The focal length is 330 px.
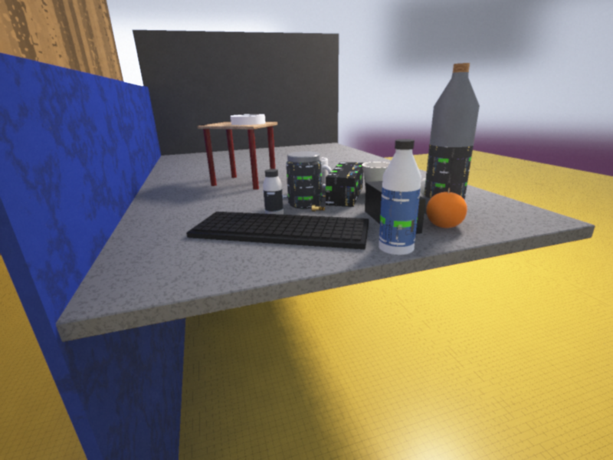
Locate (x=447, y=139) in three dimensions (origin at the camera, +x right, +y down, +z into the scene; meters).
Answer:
(0.289, -0.184, 0.676)

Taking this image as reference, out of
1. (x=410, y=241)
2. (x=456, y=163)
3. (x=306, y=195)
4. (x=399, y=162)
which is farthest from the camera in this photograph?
(x=306, y=195)

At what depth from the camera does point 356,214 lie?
0.776 m

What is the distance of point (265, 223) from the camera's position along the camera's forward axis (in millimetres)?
690

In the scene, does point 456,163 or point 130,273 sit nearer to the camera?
point 130,273

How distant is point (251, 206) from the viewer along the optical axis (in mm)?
854

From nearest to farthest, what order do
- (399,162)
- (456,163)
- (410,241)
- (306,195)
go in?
(399,162), (410,241), (456,163), (306,195)

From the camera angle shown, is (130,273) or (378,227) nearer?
(130,273)

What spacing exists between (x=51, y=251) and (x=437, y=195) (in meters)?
0.653

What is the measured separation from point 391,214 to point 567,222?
0.423 m

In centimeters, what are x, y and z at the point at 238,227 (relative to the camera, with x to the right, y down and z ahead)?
(-13.8, -0.5, 67.4)

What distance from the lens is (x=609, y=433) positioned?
108.6cm

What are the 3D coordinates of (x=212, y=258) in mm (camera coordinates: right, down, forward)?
(-166, 51, 584)

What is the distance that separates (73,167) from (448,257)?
66.1cm

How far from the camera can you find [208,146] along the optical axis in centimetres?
101.7

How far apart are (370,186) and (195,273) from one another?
0.419m

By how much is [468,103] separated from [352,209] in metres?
0.328

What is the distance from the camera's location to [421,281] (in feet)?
6.515

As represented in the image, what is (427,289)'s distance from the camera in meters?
1.907

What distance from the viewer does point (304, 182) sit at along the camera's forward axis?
79.3 cm

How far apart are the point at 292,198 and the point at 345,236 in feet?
0.819

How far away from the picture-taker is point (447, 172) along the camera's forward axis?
0.698 meters

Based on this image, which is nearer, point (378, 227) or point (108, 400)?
point (108, 400)
